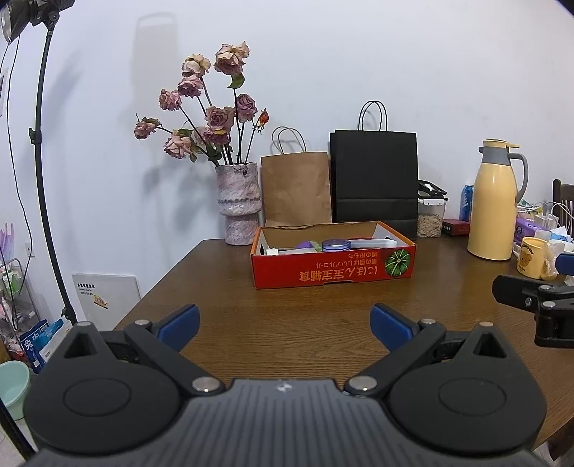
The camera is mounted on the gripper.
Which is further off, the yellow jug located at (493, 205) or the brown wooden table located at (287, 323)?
the yellow jug
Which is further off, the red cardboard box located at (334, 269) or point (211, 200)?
point (211, 200)
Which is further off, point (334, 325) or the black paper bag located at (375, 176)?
the black paper bag located at (375, 176)
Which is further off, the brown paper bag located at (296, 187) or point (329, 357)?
the brown paper bag located at (296, 187)
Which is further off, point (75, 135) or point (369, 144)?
point (75, 135)
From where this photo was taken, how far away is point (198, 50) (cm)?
about 71.9 cm
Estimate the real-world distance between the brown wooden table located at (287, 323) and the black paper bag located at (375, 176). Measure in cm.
about 51.2 cm
